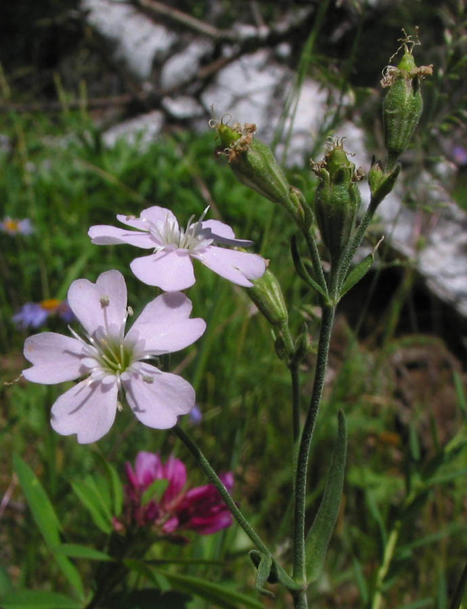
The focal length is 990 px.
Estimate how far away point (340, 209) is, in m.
0.125
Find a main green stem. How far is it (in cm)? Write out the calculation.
Location: (306, 445)
Edges: (298, 605), (327, 304)
Span in pixels = sqrt((327 - 298)^2 + (605 - 304)^2) = 302 px
True span ≈ 3.9 cm
Distance = focal length * true span / span in pixels = 990 * 3.9 / 302 = 12.8 cm
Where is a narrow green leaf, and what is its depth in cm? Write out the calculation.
Location: (327, 507)
Edges: (310, 580), (342, 412)
Span in pixels = sqrt((342 - 310)^2 + (580 - 412)^2) = 171 px
True span ≈ 2.3 cm
Distance = focal length * true span / span in pixels = 990 * 2.3 / 171 = 13.3 cm
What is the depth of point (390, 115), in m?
0.130
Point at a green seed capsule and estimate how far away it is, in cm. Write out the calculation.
Location: (336, 199)
Edges: (336, 141), (336, 259)
Span in pixels = 259 - 141 = 118 px
True span ≈ 1.5 cm
Distance = focal length * true span / span in pixels = 990 * 1.5 / 118 = 12.6 cm
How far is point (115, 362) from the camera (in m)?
0.128
